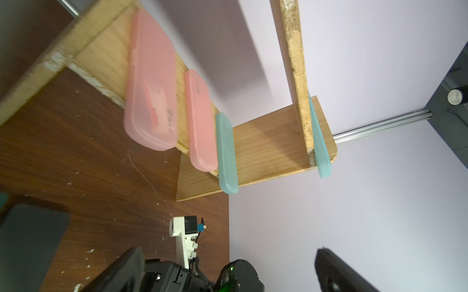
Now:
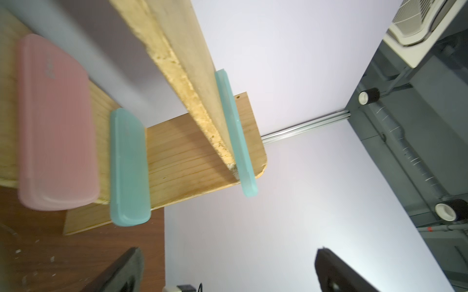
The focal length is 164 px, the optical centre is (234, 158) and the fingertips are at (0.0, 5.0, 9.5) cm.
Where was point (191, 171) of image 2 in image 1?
[268, 159]
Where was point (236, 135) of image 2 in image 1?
[316, 126]
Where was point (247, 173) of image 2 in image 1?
[325, 155]
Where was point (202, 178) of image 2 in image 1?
[278, 164]
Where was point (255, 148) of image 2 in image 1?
[326, 140]
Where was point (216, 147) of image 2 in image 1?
[305, 132]
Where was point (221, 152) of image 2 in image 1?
[307, 137]
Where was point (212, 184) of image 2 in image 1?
[287, 169]
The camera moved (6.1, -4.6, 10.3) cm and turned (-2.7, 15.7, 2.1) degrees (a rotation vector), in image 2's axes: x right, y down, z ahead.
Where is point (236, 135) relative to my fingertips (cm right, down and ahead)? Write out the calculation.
Match in image 1: (316, 126)
Lens distortion: small
Corrected for the turn = (316, 126) rotated by (2.7, -15.7, -2.1) degrees = (265, 119)
Disparity in x = 265 - 236 = 29 px
Pixels from centre = 265 - 234 = 31 px
Depth = (focal length * move right - pixels from centre * move ahead) / disparity = (164 * 6.1 - 31 * 10.3) / 29 = (1000.4 - 319.3) / 29 = 681.1 / 29 = 23.5 cm
Right of the camera ~ 0.3 cm
Down from the camera ~ -3.0 cm
Offset = (right, down, depth) - fingertips = (0.3, -3.0, 23.5) - (0.0, 5.0, 9.5) = (0.3, -8.0, 14.0) cm
Between the fingers? no
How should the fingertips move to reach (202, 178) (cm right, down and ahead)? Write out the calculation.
Match in image 1: (278, 164)
Lens distortion: small
Corrected for the turn = (278, 164) rotated by (2.7, -15.7, -2.1) degrees = (232, 155)
Disparity in x = 232 - 202 = 30 px
Pixels from centre = 232 - 234 = -2 px
Depth = (focal length * move right - pixels from centre * move ahead) / disparity = (164 * 6.1 - (-2) * 10.3) / 30 = (1000.4 - (-20.6)) / 30 = 1021 / 30 = 34.0 cm
Right of the camera ~ -6.5 cm
Down from the camera ~ 3.9 cm
Offset = (right, down, depth) - fingertips = (-6.5, 3.9, 34.0) - (0.0, 5.0, 9.5) = (-6.5, -1.1, 24.5) cm
Between the fingers? no
